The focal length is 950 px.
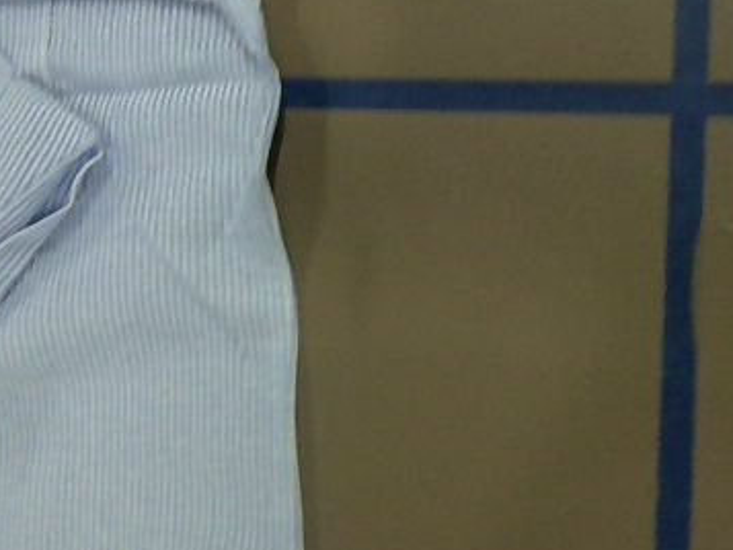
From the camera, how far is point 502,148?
276 millimetres

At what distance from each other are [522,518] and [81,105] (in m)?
0.192

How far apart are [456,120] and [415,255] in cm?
4.3

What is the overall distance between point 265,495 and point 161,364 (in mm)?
52

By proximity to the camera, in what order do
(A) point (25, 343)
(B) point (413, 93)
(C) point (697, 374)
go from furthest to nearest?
1. (A) point (25, 343)
2. (B) point (413, 93)
3. (C) point (697, 374)

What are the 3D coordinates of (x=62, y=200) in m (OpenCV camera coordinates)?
(-0.097, -0.025, 0.317)

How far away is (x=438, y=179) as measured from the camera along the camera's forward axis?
0.927 ft

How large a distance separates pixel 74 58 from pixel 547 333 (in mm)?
177

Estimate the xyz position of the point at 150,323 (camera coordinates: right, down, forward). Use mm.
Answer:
(-67, 15, 308)

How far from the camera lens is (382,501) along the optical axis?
0.953 feet

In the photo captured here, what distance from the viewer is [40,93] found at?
0.319 meters

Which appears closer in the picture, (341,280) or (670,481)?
(670,481)

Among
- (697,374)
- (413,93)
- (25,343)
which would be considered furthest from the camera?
(25,343)

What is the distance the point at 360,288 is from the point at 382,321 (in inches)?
0.48

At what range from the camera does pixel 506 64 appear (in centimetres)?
27.5

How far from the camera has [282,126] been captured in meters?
0.298

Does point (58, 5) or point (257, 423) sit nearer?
point (257, 423)

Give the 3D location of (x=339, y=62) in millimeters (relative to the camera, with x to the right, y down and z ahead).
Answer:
(-8, -66, 292)

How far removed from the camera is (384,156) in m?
0.288

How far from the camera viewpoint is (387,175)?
288 mm

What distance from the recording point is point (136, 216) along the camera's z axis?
30.9 cm

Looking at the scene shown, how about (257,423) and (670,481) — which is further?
(257,423)

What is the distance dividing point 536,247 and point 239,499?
12.0 centimetres
